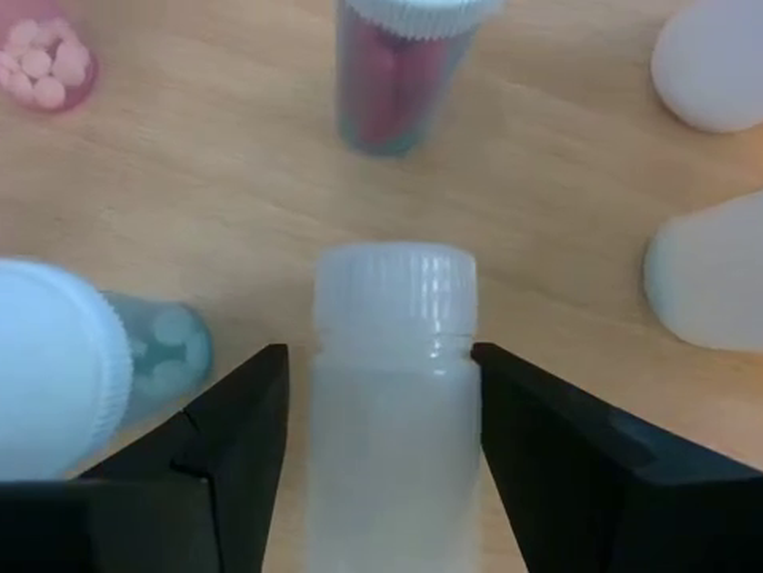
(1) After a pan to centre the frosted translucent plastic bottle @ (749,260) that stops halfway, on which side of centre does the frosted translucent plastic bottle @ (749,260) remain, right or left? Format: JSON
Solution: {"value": "right"}
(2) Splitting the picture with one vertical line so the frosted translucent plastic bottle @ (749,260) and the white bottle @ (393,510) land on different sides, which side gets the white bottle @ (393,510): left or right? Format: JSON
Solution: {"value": "left"}
